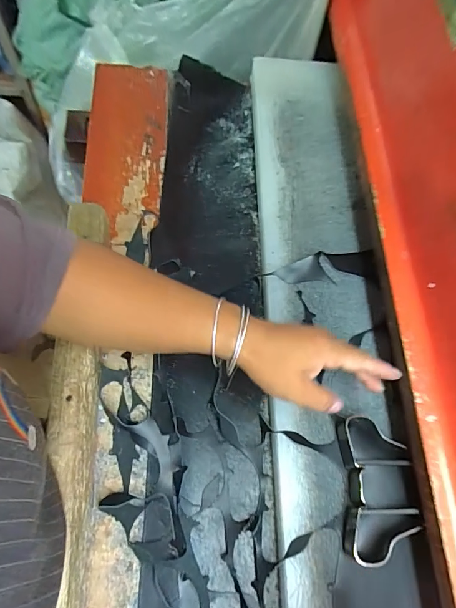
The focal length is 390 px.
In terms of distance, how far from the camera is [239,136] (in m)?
0.650

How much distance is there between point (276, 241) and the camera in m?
0.531

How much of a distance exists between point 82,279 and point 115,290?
0.027 meters

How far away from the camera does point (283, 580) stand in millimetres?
342

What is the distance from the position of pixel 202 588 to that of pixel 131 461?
146 millimetres

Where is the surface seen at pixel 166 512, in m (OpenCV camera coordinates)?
(-0.063, 0.221, 0.382)

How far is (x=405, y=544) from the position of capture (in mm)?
363

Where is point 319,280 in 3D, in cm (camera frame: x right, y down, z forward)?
(11.7, -2.3, 50.0)

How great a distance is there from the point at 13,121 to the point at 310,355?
1.417 meters

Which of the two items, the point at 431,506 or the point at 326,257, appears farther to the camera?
the point at 326,257

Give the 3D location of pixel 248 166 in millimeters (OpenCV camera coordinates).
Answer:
(35, -198, 631)

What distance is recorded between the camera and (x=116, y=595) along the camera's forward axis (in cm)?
34.2

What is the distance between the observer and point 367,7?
0.591m

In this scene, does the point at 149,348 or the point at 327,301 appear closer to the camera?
the point at 149,348

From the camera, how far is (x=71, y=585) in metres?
0.324

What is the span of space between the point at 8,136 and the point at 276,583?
1.456 m

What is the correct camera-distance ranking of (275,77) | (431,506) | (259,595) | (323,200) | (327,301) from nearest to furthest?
(431,506) → (259,595) → (327,301) → (323,200) → (275,77)

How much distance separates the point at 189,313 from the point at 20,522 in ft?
0.655

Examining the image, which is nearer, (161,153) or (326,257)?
(326,257)

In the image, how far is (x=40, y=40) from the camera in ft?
3.203

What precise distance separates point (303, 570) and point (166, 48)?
848mm

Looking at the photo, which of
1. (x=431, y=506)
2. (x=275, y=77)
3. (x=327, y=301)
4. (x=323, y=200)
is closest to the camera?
(x=431, y=506)

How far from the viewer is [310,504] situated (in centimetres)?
37.6
